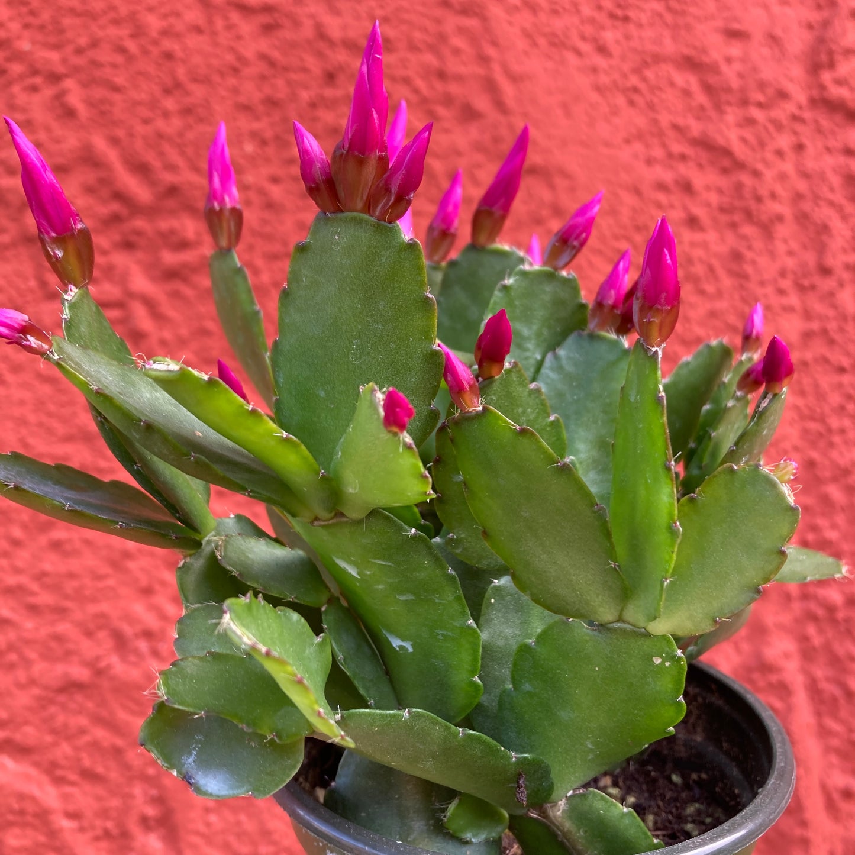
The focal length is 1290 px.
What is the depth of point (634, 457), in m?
0.250
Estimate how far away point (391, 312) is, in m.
0.252
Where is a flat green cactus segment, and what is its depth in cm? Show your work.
Location: (642, 487)
Opposite edges: (639, 338), (645, 623)
Apparent size = sqrt((645 - 639)^2 + (623 - 338)^2) = 285 px
Real size ≈ 5.5 cm
Depth = focal length * real size / apparent size = 1290 * 5.5 / 285 = 24.9 cm
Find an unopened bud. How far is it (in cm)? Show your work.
Location: (460, 381)
Opposite edges: (440, 341), (474, 409)
Apparent size = sqrt((474 - 440)^2 + (409 - 341)^2) = 76 px
Real size ≈ 1.5 cm
Depth = focal length * real size / apparent size = 1290 * 1.5 / 76 = 25.5 cm
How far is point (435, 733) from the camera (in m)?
0.250
